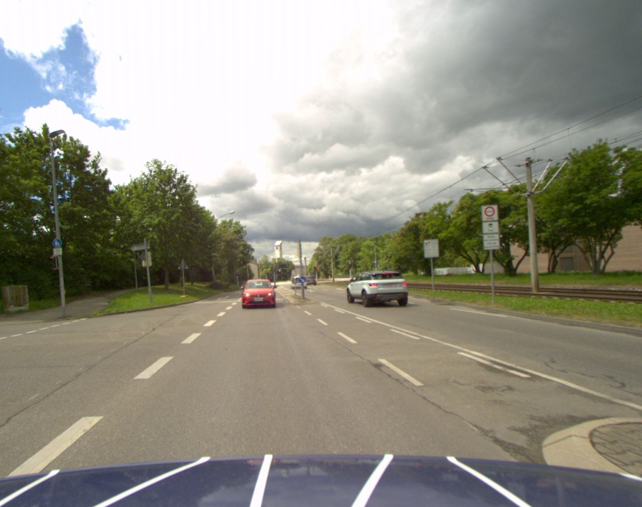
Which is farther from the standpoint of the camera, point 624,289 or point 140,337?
point 624,289

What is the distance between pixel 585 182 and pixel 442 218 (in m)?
17.0

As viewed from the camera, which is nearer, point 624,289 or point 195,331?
point 195,331

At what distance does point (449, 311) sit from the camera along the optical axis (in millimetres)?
14697

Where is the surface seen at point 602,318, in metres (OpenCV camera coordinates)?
(6.97, 1.71, 10.13)

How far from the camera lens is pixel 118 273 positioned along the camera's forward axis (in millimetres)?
31463

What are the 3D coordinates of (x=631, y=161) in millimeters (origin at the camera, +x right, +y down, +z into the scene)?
(16373, -4836, 22426)

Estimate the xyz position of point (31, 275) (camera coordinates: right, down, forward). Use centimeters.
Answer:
(-1860, 138, 2020)

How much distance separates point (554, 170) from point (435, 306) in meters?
16.2

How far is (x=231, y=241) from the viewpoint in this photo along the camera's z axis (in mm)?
46625

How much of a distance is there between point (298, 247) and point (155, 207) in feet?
47.6

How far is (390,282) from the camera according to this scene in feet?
49.1

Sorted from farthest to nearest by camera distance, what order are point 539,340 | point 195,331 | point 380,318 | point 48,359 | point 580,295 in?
point 580,295
point 380,318
point 195,331
point 539,340
point 48,359

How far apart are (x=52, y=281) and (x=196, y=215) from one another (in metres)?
12.6

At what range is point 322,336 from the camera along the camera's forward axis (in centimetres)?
960

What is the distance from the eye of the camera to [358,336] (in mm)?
9472

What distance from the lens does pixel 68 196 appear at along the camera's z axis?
2831cm

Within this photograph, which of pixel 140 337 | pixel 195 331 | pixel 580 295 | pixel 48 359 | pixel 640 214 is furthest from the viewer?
pixel 640 214

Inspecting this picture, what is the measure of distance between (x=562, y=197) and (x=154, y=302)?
2539cm

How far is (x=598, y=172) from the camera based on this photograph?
22.9 m

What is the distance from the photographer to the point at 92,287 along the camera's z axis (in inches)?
1141

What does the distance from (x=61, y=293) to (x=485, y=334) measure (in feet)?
88.4

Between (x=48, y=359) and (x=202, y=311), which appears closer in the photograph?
(x=48, y=359)
